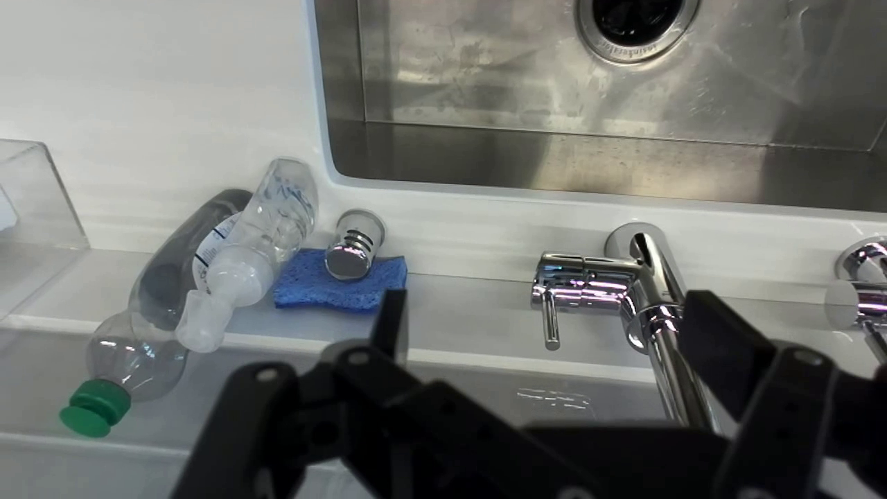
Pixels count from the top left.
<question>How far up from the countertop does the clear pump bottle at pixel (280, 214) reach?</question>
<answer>16.1 cm.</answer>
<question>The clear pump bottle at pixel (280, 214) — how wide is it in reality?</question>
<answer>4.5 cm.</answer>
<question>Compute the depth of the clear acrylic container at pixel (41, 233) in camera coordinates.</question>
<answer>50.4 cm.</answer>
